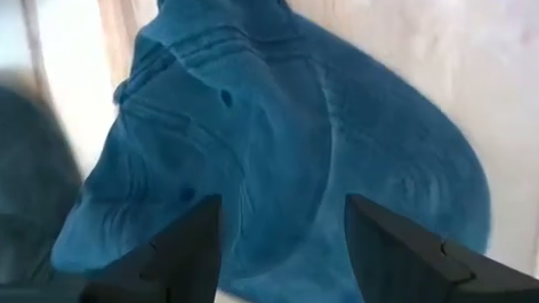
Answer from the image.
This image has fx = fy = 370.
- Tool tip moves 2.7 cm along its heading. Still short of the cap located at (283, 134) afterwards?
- yes
